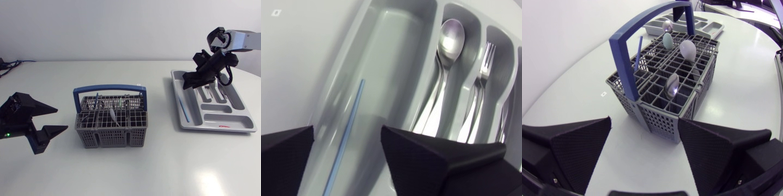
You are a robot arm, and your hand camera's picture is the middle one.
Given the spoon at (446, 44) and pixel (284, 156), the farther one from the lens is the spoon at (446, 44).
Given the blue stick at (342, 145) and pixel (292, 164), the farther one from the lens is the blue stick at (342, 145).
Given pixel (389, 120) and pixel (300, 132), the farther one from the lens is pixel (389, 120).
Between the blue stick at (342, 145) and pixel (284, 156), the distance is 0.132 m.
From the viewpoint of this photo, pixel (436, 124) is 0.202 m away.
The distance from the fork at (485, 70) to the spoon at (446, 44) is 0.075 m.
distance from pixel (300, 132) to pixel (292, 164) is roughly 0.020 m
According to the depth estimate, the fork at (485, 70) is 0.216 m from the camera.
